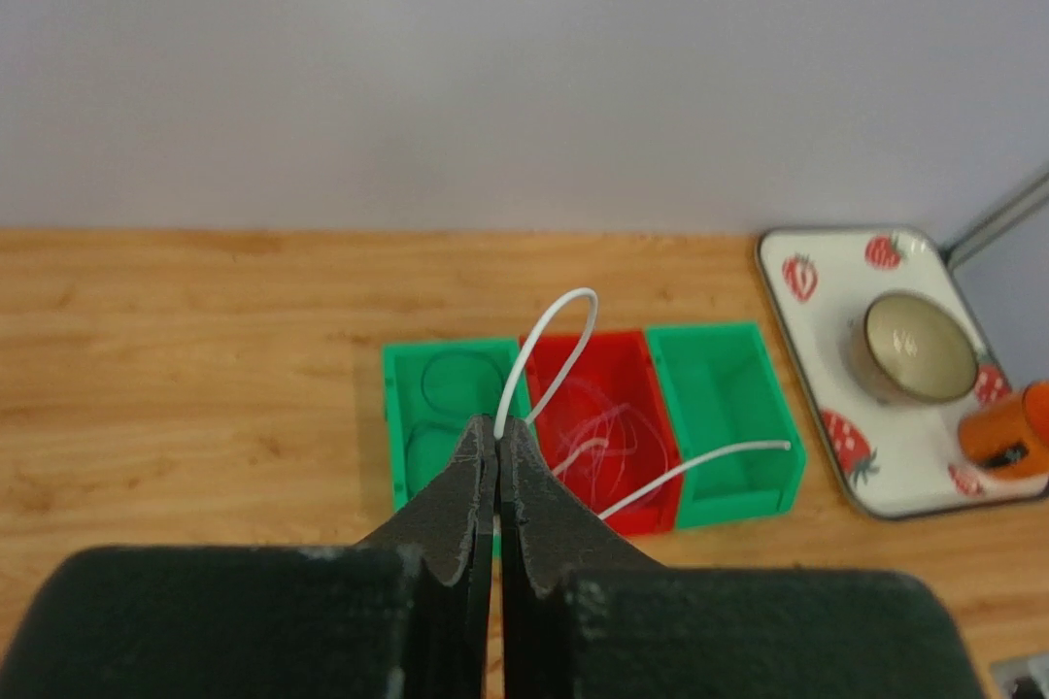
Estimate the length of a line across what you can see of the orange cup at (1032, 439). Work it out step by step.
Physical size ≈ 8.2 cm
Edge pixels: (1019, 391), (1042, 473)
Size in the image = √((1042 - 1019)² + (473 - 391)²) = 85 px
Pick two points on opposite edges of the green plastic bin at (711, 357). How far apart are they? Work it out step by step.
Physical size ≈ 18.1 cm
Edge pixels: (714, 324), (744, 518)
Size in the image = √((744 - 714)² + (518 - 324)²) = 196 px
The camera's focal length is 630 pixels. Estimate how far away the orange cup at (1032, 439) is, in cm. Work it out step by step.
Distance = focal length × physical size / size in the image = 630 × 8.2 / 85 = 60.8 cm
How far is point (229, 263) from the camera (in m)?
0.635
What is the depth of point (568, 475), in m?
0.593
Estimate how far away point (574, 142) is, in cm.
60.0
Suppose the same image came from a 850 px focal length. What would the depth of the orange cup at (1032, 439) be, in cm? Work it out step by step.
Distance = focal length × physical size / size in the image = 850 × 8.2 / 85 = 82.0 cm
